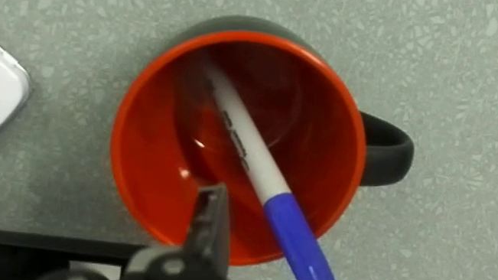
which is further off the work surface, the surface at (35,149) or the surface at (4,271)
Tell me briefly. The surface at (4,271) is higher.
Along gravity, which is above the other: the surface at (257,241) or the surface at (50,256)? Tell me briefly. The surface at (257,241) is higher.
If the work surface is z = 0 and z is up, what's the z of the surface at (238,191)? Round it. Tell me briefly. It's 0.03 m up.
